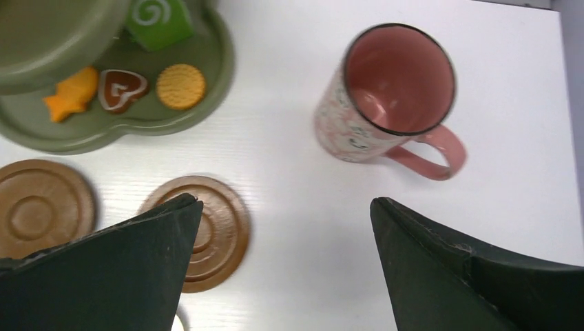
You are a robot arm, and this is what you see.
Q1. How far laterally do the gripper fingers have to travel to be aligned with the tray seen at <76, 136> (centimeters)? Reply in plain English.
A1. The off-center distance of the tray seen at <76, 136> from the gripper centerline is 20.7 cm to the left.

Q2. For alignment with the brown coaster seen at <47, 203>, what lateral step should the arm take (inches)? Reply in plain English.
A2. Compared with the fingertips, the brown coaster seen at <47, 203> sits off to the side by 8.8 in to the left.

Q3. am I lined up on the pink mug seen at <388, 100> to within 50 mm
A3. no

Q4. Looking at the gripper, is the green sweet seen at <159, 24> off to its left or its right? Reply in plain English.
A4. With respect to the fingers, the green sweet seen at <159, 24> is located on the left.

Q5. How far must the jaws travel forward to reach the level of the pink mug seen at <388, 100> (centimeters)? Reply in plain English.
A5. The approach-axis offset between the TCP and the pink mug seen at <388, 100> is 16.3 cm.

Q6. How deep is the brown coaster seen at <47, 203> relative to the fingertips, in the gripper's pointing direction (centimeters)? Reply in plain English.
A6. Along where the gripper points, the separation between its tips and the brown coaster seen at <47, 203> is 6.5 cm.

